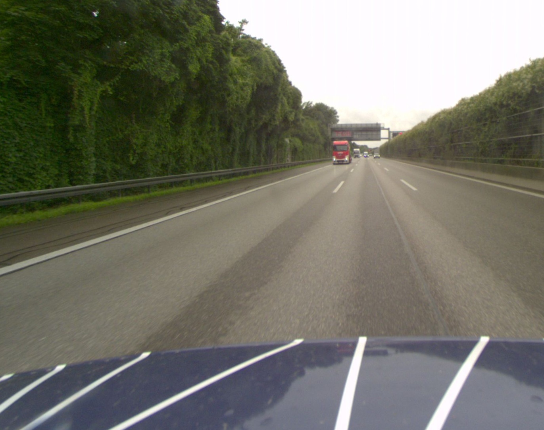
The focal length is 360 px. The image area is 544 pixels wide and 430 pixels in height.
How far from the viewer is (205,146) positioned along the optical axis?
25.6 m

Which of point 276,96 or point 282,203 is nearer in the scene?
point 282,203

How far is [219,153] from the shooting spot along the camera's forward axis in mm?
28346

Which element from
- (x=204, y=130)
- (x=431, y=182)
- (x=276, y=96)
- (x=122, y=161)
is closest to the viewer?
(x=431, y=182)

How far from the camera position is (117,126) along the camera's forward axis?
1820 centimetres

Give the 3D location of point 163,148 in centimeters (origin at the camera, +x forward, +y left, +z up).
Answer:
(2125, 549, 369)

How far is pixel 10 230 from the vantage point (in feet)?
36.5

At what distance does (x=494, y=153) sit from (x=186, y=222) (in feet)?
48.6

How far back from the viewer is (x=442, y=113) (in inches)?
1096

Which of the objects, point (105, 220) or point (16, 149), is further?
point (16, 149)

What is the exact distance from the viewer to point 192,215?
11.7 metres

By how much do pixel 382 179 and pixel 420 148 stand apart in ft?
77.7

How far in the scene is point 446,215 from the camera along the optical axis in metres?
8.48

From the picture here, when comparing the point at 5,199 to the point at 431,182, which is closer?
the point at 5,199

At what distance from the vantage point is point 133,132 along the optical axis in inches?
717

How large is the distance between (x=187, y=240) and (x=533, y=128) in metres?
13.2

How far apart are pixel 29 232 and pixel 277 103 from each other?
2457 centimetres

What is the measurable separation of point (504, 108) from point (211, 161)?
1942 centimetres

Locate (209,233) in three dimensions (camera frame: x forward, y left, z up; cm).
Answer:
(886, 125, -36)

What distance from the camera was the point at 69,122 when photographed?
610 inches

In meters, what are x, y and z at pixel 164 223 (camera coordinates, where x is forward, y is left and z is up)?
(10.70, 2.63, -0.14)

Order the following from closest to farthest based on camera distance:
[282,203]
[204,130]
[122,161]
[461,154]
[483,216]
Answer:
1. [483,216]
2. [282,203]
3. [122,161]
4. [461,154]
5. [204,130]

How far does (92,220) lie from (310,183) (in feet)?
37.8
